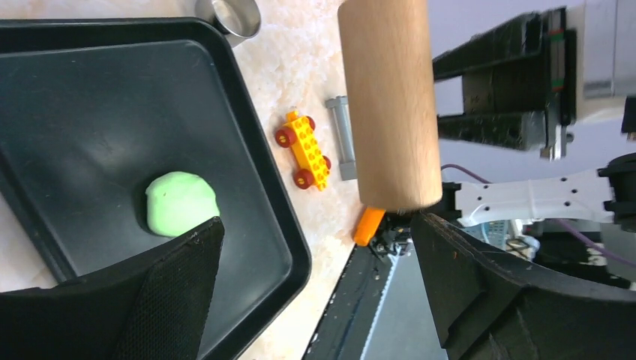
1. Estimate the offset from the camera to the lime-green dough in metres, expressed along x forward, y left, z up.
[0.308, 0.135, -0.016]
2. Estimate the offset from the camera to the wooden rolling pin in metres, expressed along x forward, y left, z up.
[0.136, -0.026, 0.059]
